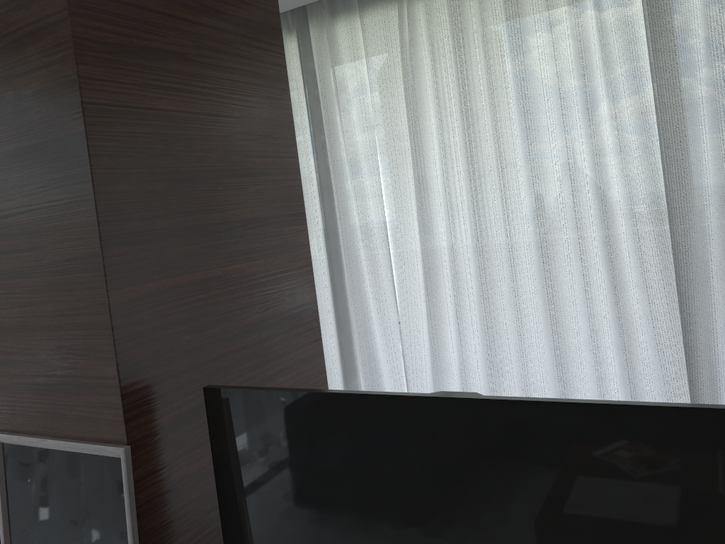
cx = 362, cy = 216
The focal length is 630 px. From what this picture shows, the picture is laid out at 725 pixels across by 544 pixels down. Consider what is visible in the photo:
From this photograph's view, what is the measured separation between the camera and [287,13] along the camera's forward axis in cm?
290

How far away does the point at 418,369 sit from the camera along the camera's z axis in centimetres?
270

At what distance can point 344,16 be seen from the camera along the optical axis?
2.73m

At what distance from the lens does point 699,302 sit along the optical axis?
2128mm

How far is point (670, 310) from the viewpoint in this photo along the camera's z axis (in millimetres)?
2195

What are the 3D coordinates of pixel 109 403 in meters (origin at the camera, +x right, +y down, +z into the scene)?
(-0.56, 0.41, 1.39)

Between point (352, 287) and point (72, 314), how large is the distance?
1484 millimetres

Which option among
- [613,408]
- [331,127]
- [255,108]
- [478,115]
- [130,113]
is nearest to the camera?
[613,408]

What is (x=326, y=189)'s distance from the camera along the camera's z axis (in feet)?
9.36

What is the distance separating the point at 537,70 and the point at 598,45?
0.23 metres

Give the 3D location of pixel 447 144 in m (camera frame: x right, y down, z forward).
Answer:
(0.35, -0.29, 2.56)

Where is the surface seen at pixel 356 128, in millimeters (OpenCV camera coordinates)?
(-27, -388, 2772)

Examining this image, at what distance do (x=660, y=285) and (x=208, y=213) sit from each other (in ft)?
5.19

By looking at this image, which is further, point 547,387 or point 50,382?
point 547,387

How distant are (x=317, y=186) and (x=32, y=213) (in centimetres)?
156

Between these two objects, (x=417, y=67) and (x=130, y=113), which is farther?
(x=417, y=67)

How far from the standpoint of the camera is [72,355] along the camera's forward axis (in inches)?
56.5

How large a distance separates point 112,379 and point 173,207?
0.43 m

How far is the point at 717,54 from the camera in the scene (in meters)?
1.99

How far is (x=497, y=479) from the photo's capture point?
1115mm

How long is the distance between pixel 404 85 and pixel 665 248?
1.16 m

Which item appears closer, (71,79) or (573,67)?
(71,79)

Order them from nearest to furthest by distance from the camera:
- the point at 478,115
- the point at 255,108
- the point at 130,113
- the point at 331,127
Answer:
the point at 130,113 → the point at 255,108 → the point at 478,115 → the point at 331,127
